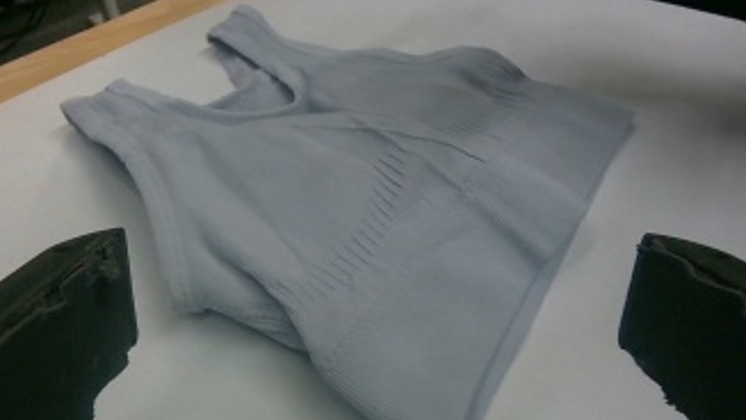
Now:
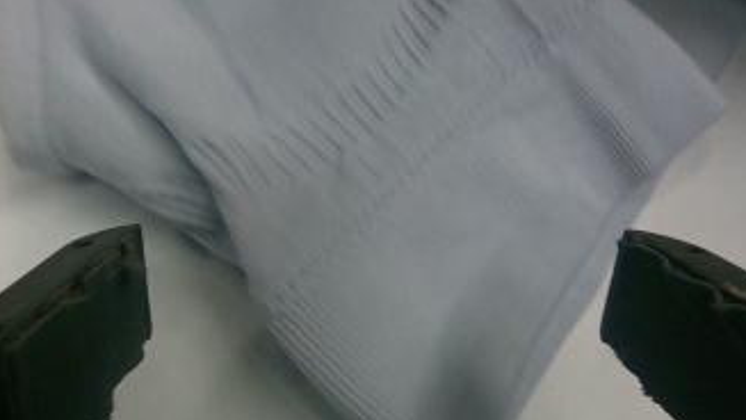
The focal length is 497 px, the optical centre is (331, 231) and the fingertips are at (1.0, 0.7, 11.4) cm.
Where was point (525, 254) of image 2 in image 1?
[472, 320]
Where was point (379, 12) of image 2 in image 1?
[362, 193]
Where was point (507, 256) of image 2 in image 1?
[460, 323]
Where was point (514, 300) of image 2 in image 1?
[469, 348]
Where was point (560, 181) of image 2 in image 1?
[488, 273]
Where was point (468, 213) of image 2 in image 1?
[431, 300]
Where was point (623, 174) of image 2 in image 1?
[532, 262]
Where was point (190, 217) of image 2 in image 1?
[272, 326]
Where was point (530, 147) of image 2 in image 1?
[465, 255]
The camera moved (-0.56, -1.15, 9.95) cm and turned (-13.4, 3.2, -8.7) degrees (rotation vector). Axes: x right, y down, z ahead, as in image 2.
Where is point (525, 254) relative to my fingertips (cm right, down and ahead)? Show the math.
Same point in image 1: (472, 320)
Lens distortion: small
Corrected for the turn = (472, 320) rotated by (13.4, -3.2, 8.7) degrees = (434, 220)
Parallax in x = 434 - 525 = -91 px
Pixels from centre = 434 - 331 = 103 px
Depth = (focal length · move right - pixels from centre · move ahead) / parallax = (497 · (-0.56) - 103 · 9.95) / (-91) = (-278.32 - 1024.85) / (-91) = -1303.17 / (-91) = 14.3 cm
Right of the camera = (x - centre x) · depth / focal length = (525 - 331) · 14.3 / 497 = 5.6 cm
Down from the camera = (y - centre y) · depth / focal length = (254 - 231) · 14.3 / 497 = 0.7 cm
Offset = (right, down, depth) - fingertips = (5.6, 0.7, 14.3) - (1.0, 0.7, 11.4) = (4.6, 0.0, 2.9) cm
Between the fingers? no
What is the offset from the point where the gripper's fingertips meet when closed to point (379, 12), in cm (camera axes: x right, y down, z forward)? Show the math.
Same point in image 1: (362, 193)
Lens distortion: small
Corrected for the turn = (362, 193) rotated by (13.4, -3.2, 8.7) degrees = (350, 76)
Parallax in y = 76 - 12 = 64 px
Pixels from centre = 76 - 231 = -155 px
Depth = (focal length · move down - pixels from centre · move ahead) / parallax = (497 · (-1.15) - (-155) · 9.95) / 64 = (-571.55 - (-1542.25)) / 64 = 970.7 / 64 = 15.2 cm
Right of the camera = (x - centre x) · depth / focal length = (379 - 331) · 15.2 / 497 = 1.5 cm
Down from the camera = (y - centre y) · depth / focal length = (12 - 231) · 15.2 / 497 = -6.7 cm
Offset = (right, down, depth) - fingertips = (1.5, -6.7, 15.2) - (1.0, 0.7, 11.4) = (0.5, -7.4, 3.8) cm
Between the fingers? no
